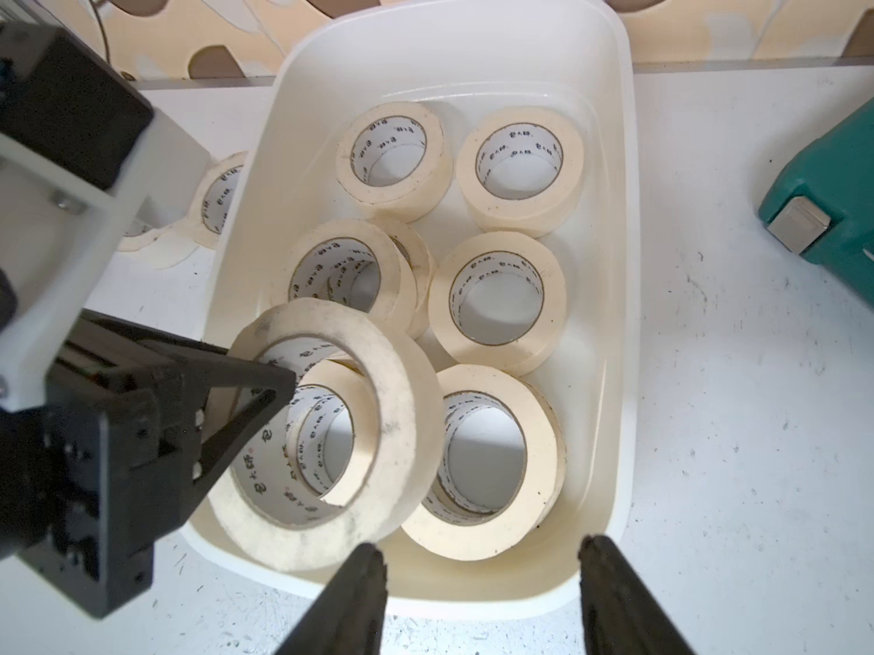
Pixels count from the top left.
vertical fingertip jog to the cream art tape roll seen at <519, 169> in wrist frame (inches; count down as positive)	-2.3
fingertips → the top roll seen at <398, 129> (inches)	16.9
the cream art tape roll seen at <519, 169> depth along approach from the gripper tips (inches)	14.7
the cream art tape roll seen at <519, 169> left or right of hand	right
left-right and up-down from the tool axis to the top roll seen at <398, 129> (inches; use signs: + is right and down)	[-3.3, -3.6]
